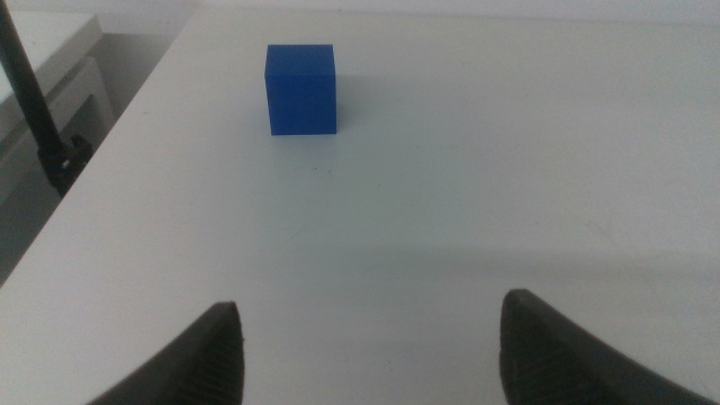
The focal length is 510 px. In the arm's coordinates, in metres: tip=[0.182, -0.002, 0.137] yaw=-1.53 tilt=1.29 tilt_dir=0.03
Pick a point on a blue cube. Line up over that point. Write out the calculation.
Blue cube: pixel (300, 89)
Where the gripper would land: below the picture
Gap right in the picture ≈ -0.043 m
Gap up in the picture ≈ 0.267 m
Picture right, in the arm's axes = (cos(yaw), sin(yaw)) = (cos(-1.53), sin(-1.53)) = (0.041, -0.999)
Picture up, in the arm's axes = (-sin(yaw), cos(yaw)) = (0.999, 0.041)
Move = gap right × picture right + gap up × picture up = -0.043 × (0.041, -0.999) + 0.267 × (0.999, 0.041) = (0.265, 0.054) m
New position = tip + move = (0.182, -0.002) + (0.265, 0.054) = (0.447, 0.052) m
Distance to move = √(0.265² + 0.054²) = 0.270 m
Lined up to begin with (within 0.02 m)? 0.270 ≥ 0.02, so no
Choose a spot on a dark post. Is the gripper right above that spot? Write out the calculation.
Dark post: pixel (33, 113)
Where the gripper would land: below the picture
Gap right in the picture ≈ -0.275 m
Gap up in the picture ≈ 0.318 m
Picture right, in the arm's axes = (cos(yaw), sin(yaw)) = (cos(-1.53), sin(-1.53)) = (0.041, -0.999)
Picture up, in the arm's axes = (-sin(yaw), cos(yaw)) = (0.999, 0.041)
Move = gap right × picture right + gap up × picture up = -0.275 × (0.041, -0.999) + 0.318 × (0.999, 0.041) = (0.306, 0.288) m
New position = tip + move = (0.182, -0.002) + (0.306, 0.288) = (0.488, 0.286) m
Distance to move = √(0.306² + 0.288²) = 0.420 m
Lined up (within 0.02 m)? 0.420 ≥ 0.02, so no
